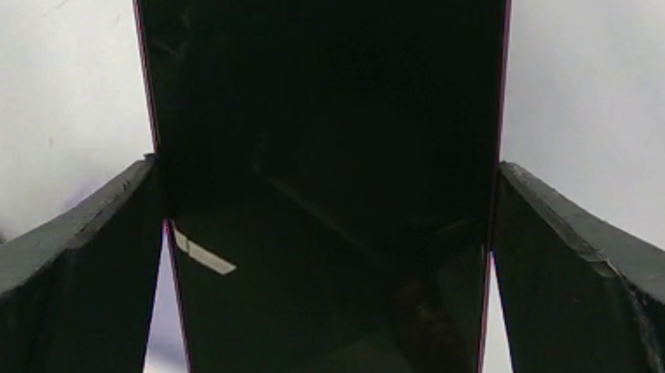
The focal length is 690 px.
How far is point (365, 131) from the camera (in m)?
0.14
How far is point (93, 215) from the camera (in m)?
0.11
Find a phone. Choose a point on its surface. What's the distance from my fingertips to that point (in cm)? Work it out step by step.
Where the fingertips would meet: pixel (330, 177), depth ≈ 14.9 cm
Phone: pixel (322, 18), depth ≈ 12.7 cm
Ahead = object depth - fingertip depth = 12.7 - 14.9 = -2.2 cm
Right of the fingertips ≈ -0.1 cm
Down from the fingertips ≈ -3.2 cm
Total distance = √(ahead² + right² + down²) = √((-2.2)² + (-0.1)² + (-3.2)²) = 3.9 cm
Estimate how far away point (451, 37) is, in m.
0.13
